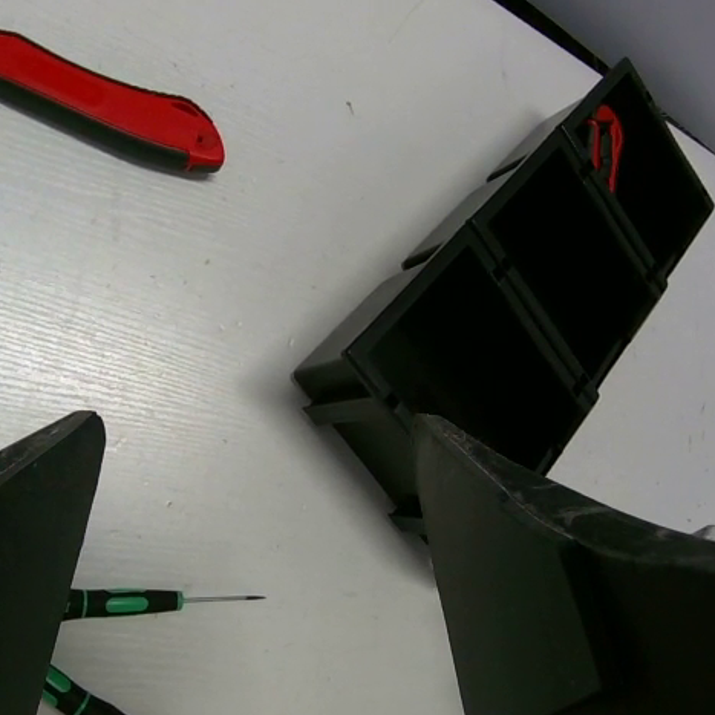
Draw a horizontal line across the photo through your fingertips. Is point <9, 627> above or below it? Point <9, 627> appears below the fingertips in the photo.
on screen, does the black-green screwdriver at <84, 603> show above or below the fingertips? In the image, the black-green screwdriver at <84, 603> is below the fingertips.
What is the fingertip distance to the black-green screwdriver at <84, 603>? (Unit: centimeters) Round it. It measures 18 cm.
